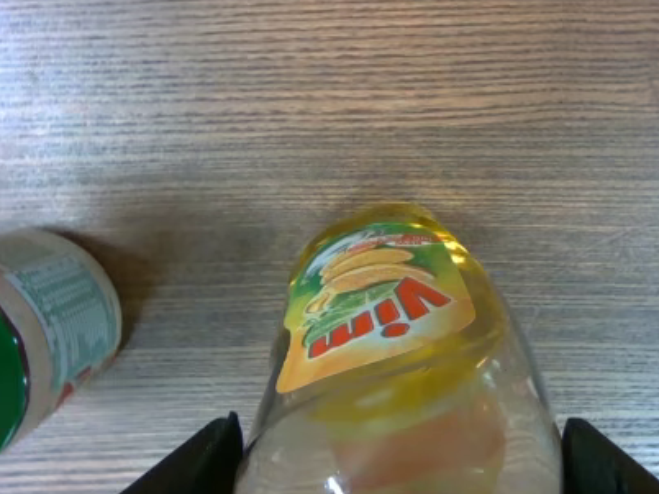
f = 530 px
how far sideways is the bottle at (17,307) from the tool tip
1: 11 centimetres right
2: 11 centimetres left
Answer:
2: 11 centimetres left
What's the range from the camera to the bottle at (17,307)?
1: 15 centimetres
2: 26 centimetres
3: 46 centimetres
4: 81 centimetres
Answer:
1: 15 centimetres
